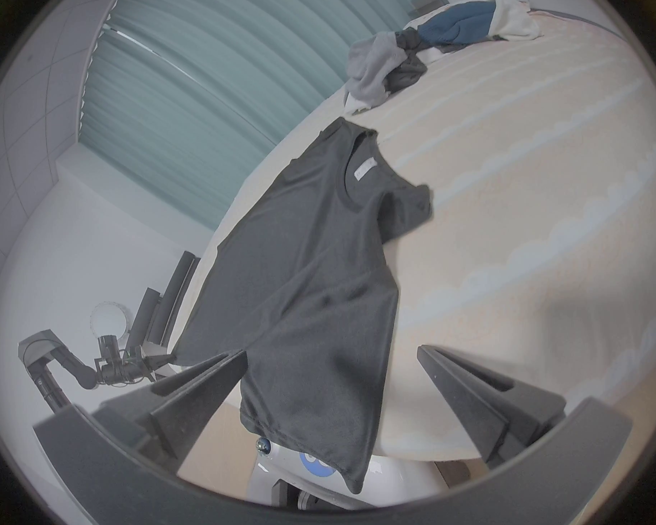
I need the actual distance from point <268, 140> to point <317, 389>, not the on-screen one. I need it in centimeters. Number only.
191.7
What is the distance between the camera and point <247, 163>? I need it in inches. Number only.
66.6
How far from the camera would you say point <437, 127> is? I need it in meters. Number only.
0.163
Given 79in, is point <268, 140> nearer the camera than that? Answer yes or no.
Yes
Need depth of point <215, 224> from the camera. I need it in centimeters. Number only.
248.2
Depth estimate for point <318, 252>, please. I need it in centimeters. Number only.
19.5
